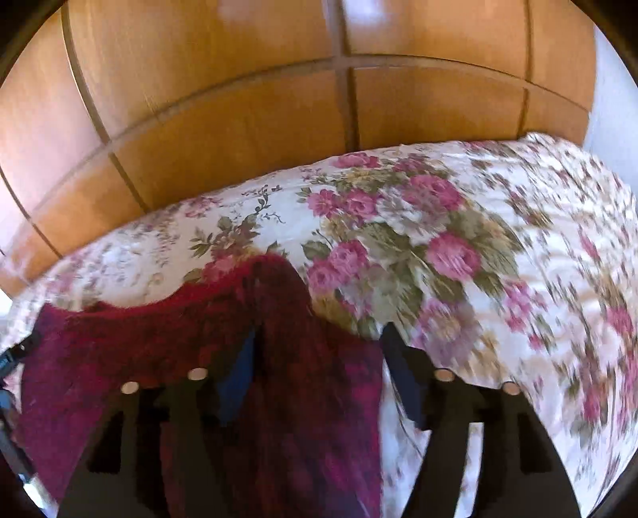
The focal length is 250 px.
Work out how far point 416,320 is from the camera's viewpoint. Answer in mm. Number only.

167

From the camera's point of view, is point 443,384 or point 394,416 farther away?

point 394,416

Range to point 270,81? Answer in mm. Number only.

260

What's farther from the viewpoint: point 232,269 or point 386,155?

point 386,155

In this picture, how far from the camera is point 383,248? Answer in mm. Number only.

209

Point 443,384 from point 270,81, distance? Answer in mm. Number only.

365

